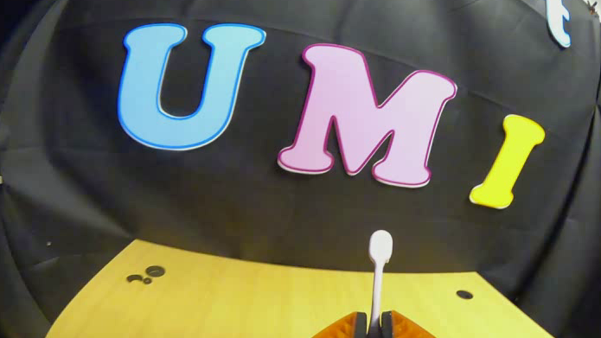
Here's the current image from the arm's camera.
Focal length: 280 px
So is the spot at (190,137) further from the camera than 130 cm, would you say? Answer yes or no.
no

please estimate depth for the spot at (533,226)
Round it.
65 cm

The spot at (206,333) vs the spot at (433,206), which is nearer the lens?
the spot at (206,333)

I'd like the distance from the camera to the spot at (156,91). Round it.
53 cm

